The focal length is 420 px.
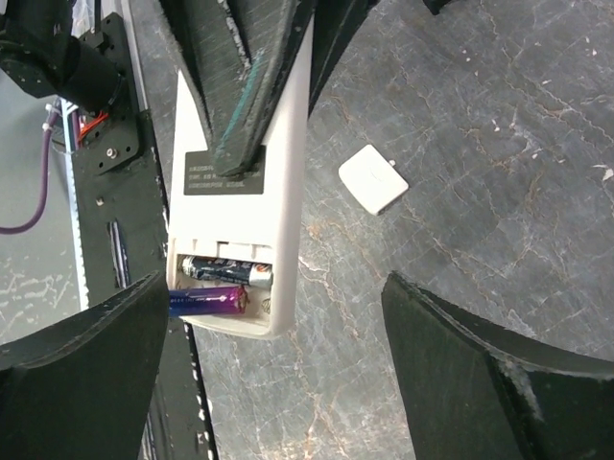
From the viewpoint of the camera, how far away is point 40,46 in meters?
0.34

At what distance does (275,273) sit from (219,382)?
24.4 cm

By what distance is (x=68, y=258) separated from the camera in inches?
17.22

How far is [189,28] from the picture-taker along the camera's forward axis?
14.5cm

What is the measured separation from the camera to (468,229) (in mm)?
297

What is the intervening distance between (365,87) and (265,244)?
0.25 metres

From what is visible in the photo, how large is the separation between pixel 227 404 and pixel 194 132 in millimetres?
259

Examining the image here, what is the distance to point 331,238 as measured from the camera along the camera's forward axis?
0.33 m

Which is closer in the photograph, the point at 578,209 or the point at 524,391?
the point at 524,391

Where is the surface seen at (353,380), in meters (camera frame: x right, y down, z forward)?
(0.033, 0.111, 0.305)

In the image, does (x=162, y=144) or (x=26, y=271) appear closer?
(x=162, y=144)

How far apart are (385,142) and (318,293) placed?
5.12 inches

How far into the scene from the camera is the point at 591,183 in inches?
10.80

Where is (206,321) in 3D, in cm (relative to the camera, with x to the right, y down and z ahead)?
(-3.8, 3.4, 15.3)

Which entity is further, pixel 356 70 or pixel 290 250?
pixel 356 70

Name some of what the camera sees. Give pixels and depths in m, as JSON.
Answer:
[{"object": "remote", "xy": [235, 182], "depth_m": 0.147}]

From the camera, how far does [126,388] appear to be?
0.335 feet

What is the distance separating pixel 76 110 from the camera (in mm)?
483
